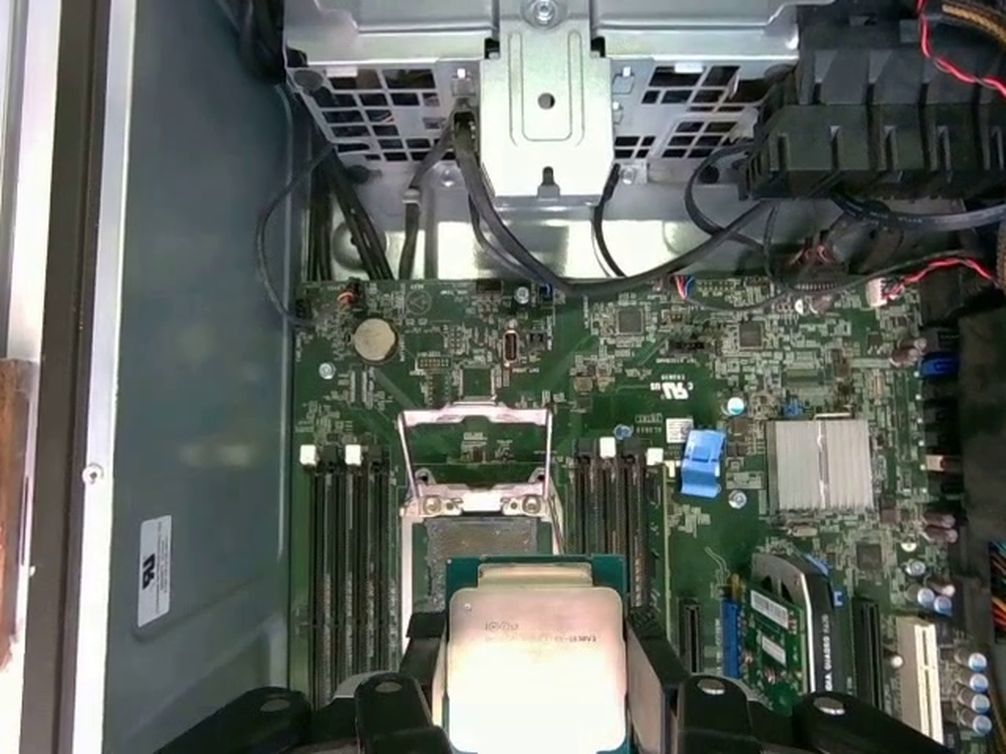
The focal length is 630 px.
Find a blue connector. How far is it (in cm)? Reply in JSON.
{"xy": [703, 446], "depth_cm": 29.1}
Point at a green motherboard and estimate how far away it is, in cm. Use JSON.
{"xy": [637, 369], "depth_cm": 29.9}
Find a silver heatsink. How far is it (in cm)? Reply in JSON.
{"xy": [819, 459], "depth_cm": 28.5}
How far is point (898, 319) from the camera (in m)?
0.301
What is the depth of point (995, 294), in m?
0.261
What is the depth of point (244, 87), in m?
0.251
